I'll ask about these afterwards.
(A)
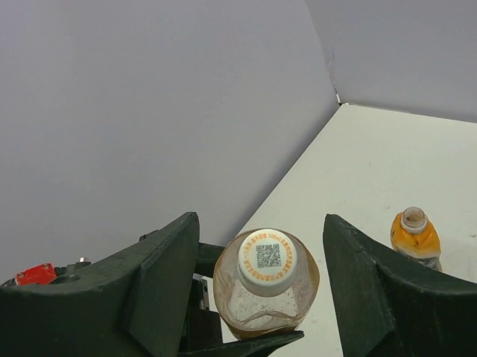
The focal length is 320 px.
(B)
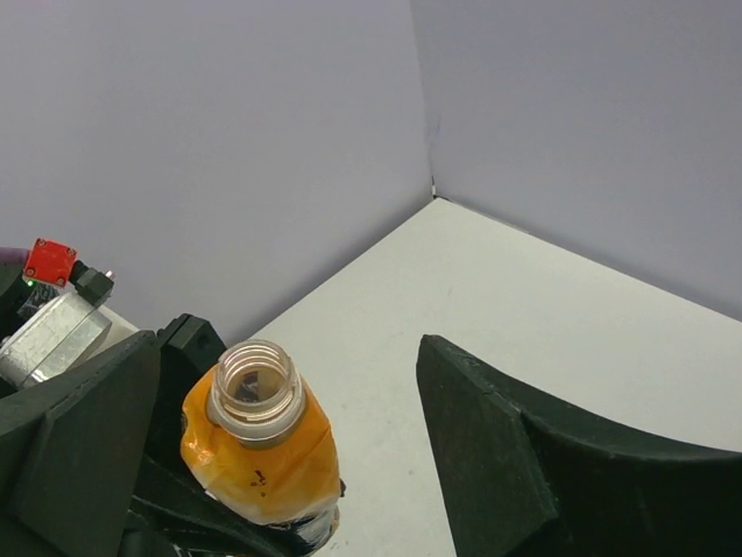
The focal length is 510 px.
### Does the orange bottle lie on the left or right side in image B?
Left.

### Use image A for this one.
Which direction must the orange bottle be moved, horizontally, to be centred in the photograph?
Left.

